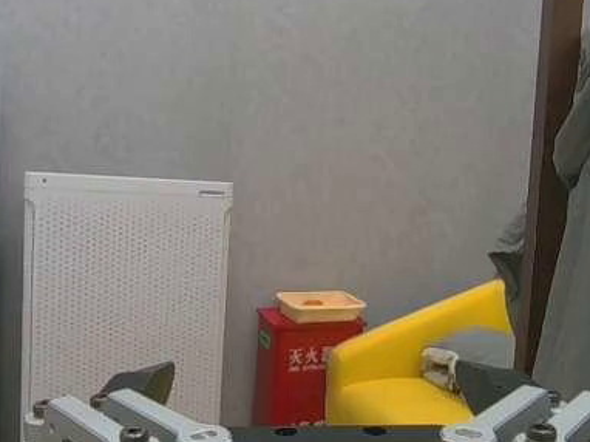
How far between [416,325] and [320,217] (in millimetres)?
548

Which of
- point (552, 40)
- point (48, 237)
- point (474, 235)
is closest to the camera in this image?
point (552, 40)

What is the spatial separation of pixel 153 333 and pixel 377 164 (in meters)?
1.109

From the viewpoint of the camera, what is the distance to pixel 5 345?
1.941 metres

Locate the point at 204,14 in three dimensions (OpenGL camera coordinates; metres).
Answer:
(-0.310, 0.706, -2.089)

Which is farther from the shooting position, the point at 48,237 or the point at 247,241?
the point at 247,241

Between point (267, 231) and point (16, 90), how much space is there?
0.961 meters

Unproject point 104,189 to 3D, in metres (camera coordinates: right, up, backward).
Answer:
(-0.515, 0.085, -1.633)

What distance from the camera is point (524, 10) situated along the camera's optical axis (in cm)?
253.5

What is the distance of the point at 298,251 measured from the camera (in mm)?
2293

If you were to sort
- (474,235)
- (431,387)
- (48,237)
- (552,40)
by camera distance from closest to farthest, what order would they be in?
(552,40) < (48,237) < (431,387) < (474,235)

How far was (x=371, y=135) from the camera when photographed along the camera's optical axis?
235.4 centimetres

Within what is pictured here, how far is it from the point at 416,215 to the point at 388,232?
0.459ft

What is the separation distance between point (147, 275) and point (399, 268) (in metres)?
1.116

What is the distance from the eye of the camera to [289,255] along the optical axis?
2.281 meters

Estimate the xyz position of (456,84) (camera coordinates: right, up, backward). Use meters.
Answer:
(0.646, 0.549, -2.462)

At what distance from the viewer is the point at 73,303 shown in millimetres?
1652

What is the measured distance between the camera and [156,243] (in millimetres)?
1712

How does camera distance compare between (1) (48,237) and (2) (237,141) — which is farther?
(2) (237,141)

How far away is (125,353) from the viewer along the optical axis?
1.712 m

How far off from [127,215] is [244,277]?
650 millimetres

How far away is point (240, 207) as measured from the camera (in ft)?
7.136
